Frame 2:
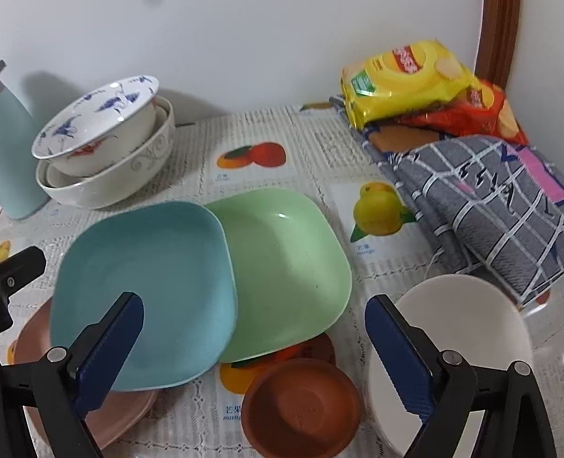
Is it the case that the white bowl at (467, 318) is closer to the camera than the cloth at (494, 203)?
yep
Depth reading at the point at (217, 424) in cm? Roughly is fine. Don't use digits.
sixteen centimetres
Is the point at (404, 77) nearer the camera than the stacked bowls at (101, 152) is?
nope
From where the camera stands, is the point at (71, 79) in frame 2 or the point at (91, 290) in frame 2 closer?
the point at (91, 290) in frame 2
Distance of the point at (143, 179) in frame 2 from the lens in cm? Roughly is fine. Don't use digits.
twenty-seven centimetres
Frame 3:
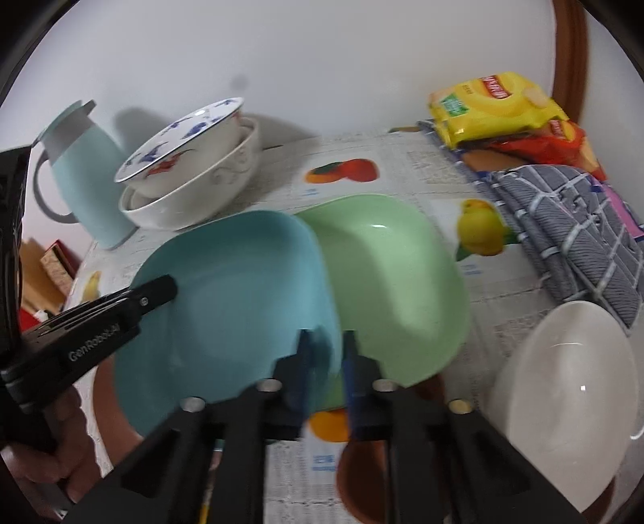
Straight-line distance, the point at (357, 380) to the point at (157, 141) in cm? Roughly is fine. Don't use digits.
thirty-nine centimetres
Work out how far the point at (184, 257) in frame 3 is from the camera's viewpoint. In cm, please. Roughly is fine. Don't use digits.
sixteen centimetres
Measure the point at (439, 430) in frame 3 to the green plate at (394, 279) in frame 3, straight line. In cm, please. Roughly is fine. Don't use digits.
thirteen centimetres
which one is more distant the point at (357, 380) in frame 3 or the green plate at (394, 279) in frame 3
the green plate at (394, 279) in frame 3
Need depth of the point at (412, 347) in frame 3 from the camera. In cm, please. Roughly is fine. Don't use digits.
fifteen centimetres
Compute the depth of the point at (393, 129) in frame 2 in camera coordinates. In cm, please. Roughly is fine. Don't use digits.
thirty-four centimetres
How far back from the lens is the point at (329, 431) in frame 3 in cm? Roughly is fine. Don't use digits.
thirteen centimetres
